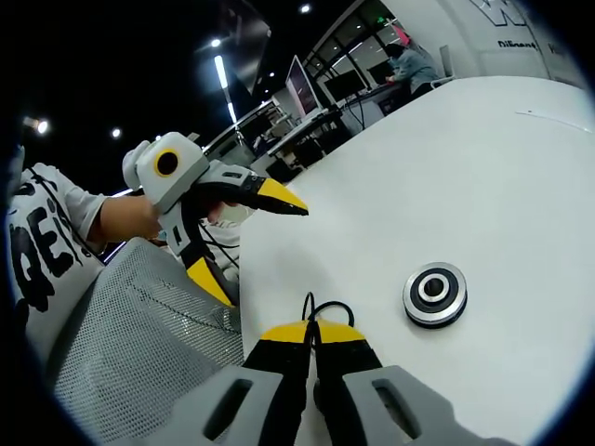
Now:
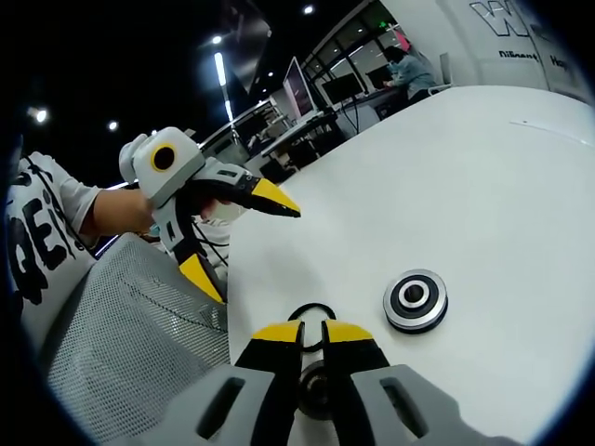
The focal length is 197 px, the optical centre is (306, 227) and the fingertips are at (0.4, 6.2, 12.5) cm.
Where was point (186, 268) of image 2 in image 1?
[193, 271]
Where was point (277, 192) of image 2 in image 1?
[284, 192]
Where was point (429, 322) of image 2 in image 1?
[449, 316]
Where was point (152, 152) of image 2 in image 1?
[155, 158]
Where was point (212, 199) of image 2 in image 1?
[219, 201]
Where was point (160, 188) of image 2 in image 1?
[165, 193]
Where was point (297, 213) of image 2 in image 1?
[304, 211]
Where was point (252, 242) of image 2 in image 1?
[262, 242]
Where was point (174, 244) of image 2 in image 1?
[181, 249]
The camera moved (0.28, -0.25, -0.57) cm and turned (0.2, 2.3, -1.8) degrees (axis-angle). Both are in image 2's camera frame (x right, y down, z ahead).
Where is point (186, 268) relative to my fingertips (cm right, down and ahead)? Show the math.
Match in image 1: (193, 271)
Lens distortion: too large to triangulate
Estimated depth ≈ 13.7 cm
Right of the camera ≈ -9.8 cm
Down from the camera ≈ 3.4 cm
Offset = (right, down, depth) - fingertips = (-9.8, 3.4, 13.7) - (0.4, 6.2, 12.5) = (-10.2, -2.8, 1.2) cm
Between the fingers? no
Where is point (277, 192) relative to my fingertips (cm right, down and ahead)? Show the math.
Match in image 1: (284, 192)
Lens distortion: small
With the camera's turn undone = (284, 192) rotated by (-0.2, -2.3, 1.8) degrees = (277, 192)
Parallax in x = 277 - 277 = 0 px, too small to triangulate
Estimated depth ≈ 17.0 cm
Right of the camera = (x - centre x) * depth / focal length = (277 - 306) * 17.0 / 197 = -2.5 cm
Down from the camera = (y - centre y) * depth / focal length = (192 - 227) * 17.0 / 197 = -3.0 cm
Offset = (right, down, depth) - fingertips = (-2.5, -3.0, 17.0) - (0.4, 6.2, 12.5) = (-2.9, -9.2, 4.5) cm
Between the fingers? no
